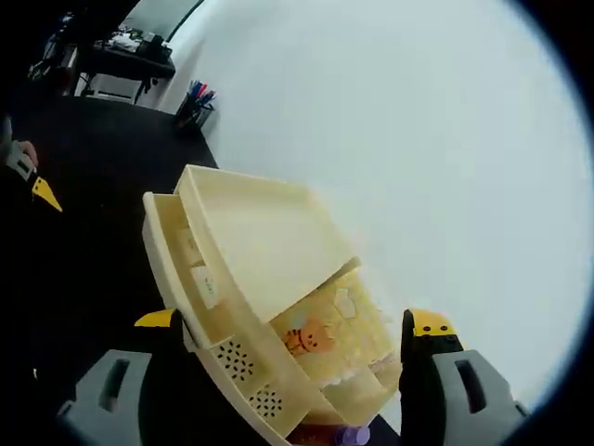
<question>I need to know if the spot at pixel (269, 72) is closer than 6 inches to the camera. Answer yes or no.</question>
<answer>No.</answer>
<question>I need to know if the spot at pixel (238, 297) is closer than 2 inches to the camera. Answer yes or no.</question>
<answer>No.</answer>
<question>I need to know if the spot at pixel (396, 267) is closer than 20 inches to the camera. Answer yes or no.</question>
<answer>Yes.</answer>
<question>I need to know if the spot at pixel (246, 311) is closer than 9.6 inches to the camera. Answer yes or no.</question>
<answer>Yes.</answer>
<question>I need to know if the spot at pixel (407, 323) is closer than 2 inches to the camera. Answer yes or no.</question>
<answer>No.</answer>
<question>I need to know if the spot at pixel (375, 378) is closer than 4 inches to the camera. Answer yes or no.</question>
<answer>No.</answer>
